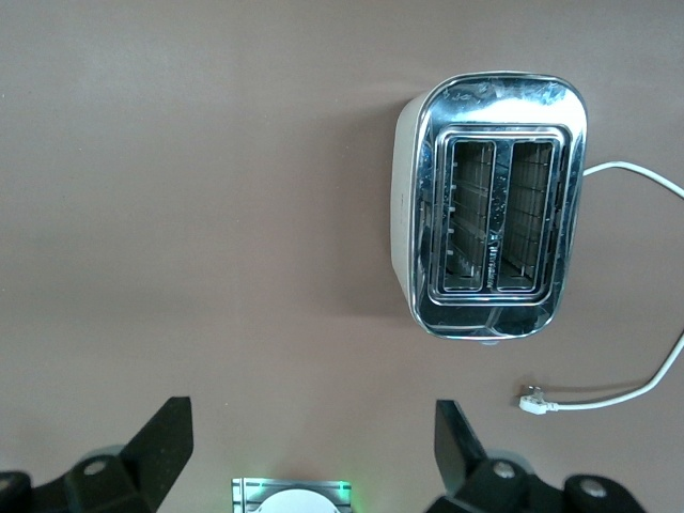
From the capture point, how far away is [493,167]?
0.362 metres

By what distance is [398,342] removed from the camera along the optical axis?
610mm

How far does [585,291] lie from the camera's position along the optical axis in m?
0.592

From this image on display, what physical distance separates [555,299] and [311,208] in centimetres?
31.1

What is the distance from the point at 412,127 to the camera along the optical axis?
383 millimetres

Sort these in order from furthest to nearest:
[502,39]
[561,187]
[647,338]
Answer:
[647,338]
[502,39]
[561,187]

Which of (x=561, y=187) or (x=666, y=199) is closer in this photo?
(x=561, y=187)

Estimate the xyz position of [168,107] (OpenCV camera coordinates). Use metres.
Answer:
(-0.221, -0.189, 0.515)

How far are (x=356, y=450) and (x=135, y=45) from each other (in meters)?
0.651

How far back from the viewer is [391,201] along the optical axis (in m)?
0.535

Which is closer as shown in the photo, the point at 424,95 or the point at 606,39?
the point at 424,95

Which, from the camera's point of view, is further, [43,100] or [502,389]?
[502,389]

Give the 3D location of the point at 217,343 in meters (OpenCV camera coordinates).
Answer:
(-0.187, 0.126, 0.606)

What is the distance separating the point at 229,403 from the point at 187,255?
240 mm

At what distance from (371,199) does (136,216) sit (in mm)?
316

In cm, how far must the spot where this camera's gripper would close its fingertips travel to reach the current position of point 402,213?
29.2

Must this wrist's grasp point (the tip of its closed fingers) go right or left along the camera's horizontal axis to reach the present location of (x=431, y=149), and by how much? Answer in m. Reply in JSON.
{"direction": "right", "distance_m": 0.086}

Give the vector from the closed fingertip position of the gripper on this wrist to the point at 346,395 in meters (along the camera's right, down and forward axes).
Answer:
(0.014, 0.152, 0.471)

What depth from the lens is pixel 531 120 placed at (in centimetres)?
34.9

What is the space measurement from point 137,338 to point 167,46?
39.8 centimetres

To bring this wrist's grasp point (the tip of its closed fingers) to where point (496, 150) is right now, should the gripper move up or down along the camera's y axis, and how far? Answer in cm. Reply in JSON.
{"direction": "up", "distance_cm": 15.3}

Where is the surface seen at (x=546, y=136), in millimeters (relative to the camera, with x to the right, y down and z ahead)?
(174, -105, 354)

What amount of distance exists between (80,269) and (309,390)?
1.213 feet

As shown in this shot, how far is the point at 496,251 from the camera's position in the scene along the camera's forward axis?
1.253 ft

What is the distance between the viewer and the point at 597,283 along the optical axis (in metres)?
0.590

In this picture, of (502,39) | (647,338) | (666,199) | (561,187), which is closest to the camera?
(561,187)

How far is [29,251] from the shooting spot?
562mm
